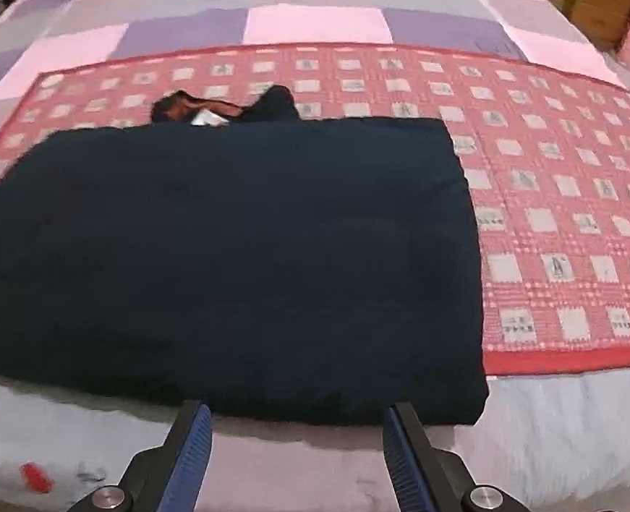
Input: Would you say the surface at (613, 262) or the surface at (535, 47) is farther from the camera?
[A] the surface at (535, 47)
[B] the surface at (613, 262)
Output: A
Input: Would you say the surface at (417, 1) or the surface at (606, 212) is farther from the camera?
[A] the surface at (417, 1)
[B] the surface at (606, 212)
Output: A
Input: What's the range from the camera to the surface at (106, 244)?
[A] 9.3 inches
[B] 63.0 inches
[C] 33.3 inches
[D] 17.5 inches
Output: D
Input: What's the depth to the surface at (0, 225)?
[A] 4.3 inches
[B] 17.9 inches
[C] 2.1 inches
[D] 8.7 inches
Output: B
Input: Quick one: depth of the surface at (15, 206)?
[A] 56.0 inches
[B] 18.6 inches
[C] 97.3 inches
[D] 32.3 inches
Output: B
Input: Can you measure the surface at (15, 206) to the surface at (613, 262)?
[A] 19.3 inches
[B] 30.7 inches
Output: B
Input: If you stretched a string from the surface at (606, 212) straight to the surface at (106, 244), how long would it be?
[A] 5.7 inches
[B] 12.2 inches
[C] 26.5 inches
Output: C
